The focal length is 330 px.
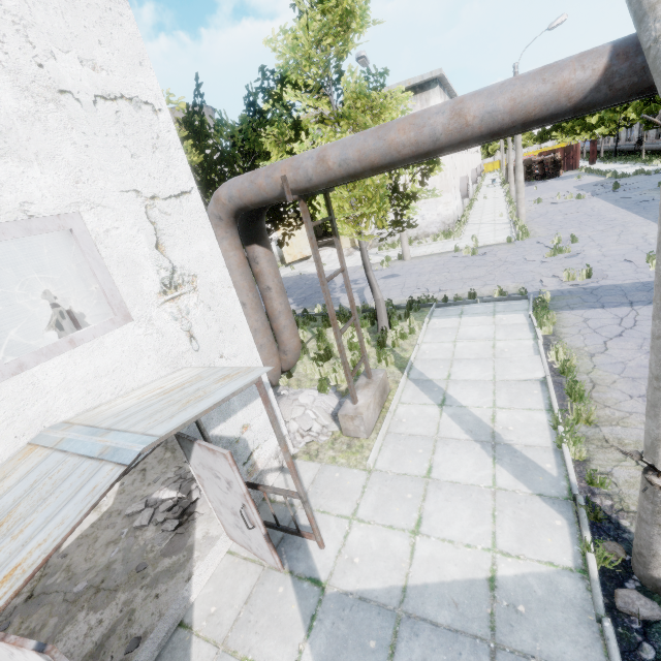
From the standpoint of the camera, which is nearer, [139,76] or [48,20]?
[48,20]

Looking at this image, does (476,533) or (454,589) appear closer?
(454,589)

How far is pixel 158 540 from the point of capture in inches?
222

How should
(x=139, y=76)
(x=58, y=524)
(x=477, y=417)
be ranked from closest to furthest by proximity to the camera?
(x=58, y=524)
(x=139, y=76)
(x=477, y=417)

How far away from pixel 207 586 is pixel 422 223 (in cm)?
2526

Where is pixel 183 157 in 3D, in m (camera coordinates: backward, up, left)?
(-4.93, 2.58, 2.19)

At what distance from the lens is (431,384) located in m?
7.98

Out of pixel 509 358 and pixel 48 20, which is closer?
pixel 48 20

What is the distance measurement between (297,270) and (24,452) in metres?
24.8

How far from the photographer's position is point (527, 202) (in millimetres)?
29094

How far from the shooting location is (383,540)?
188 inches

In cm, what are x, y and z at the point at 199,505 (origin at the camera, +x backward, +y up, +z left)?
(-607, -322, 240)

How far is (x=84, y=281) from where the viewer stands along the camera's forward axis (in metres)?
7.17

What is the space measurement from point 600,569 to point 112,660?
238 inches

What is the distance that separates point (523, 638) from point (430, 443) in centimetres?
301

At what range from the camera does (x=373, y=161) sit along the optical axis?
15.0 ft

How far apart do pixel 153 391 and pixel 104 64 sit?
13.1ft

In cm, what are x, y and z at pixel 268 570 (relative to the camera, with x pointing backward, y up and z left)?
(-481, -349, 91)

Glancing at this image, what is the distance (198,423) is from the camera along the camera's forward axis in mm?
4762

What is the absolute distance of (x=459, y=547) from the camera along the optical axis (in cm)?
444

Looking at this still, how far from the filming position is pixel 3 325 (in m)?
9.84

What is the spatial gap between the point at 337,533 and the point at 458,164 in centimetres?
3291

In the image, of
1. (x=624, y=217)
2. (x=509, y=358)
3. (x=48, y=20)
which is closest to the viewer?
(x=48, y=20)
